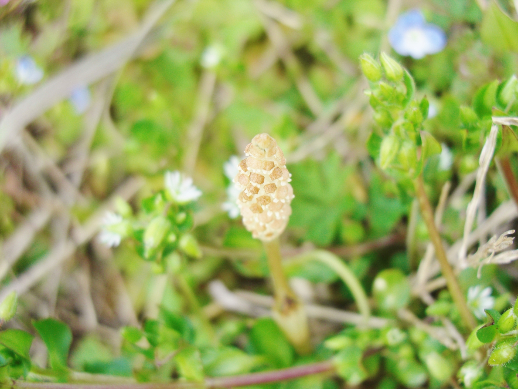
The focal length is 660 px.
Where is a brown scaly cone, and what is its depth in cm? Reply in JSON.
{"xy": [269, 225], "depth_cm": 14.0}
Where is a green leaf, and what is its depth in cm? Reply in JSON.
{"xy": [55, 340], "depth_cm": 14.9}
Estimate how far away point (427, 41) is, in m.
0.196
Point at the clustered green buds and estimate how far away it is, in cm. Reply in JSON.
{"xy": [397, 118], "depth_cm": 13.9}
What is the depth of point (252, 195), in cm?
13.2
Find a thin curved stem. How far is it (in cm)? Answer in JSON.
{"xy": [443, 256], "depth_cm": 15.0}
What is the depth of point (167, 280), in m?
0.203
